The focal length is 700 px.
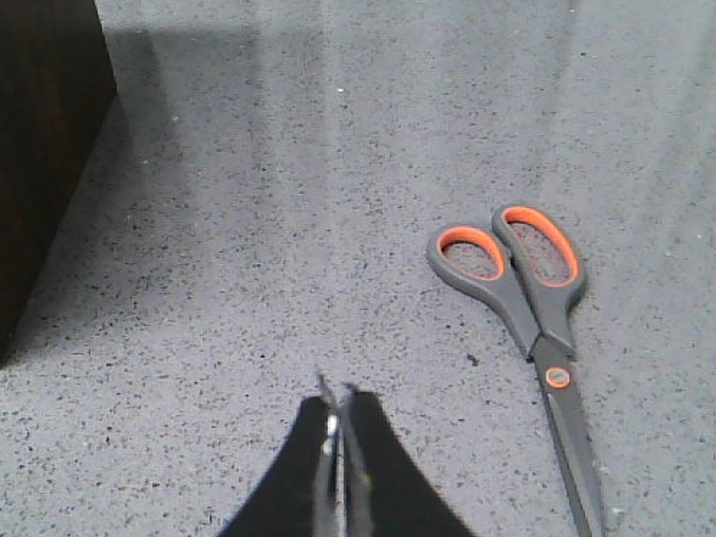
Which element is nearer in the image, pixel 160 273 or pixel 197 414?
pixel 197 414

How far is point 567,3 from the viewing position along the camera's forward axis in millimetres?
603

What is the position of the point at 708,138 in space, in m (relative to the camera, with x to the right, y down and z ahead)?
(0.228, -0.085, 0.468)

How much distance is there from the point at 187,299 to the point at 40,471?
0.106 meters

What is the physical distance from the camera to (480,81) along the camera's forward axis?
0.518 m

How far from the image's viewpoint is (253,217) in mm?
409

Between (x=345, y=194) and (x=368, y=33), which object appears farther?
(x=368, y=33)

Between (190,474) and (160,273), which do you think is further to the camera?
(160,273)

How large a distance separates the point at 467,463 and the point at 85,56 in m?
0.339

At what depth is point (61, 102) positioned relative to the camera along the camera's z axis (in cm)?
39.9

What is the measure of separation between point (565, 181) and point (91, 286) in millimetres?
283

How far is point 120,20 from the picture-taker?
22.85 inches

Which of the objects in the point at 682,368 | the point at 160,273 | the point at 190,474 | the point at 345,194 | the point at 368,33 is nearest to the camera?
the point at 190,474

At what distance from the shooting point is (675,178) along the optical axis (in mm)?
437

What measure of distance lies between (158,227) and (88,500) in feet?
0.539

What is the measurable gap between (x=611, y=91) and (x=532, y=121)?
0.072 m

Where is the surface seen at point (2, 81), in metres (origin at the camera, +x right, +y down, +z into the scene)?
(-0.167, -0.088, 0.326)

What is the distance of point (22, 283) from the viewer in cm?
35.1

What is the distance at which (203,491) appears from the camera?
0.290 m

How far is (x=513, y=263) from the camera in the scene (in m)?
0.376

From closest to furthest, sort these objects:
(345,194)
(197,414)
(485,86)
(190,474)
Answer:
(190,474) → (197,414) → (345,194) → (485,86)

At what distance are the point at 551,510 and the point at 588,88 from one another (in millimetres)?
330

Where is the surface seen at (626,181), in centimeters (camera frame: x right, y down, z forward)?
(16.3, -5.3, 43.6)
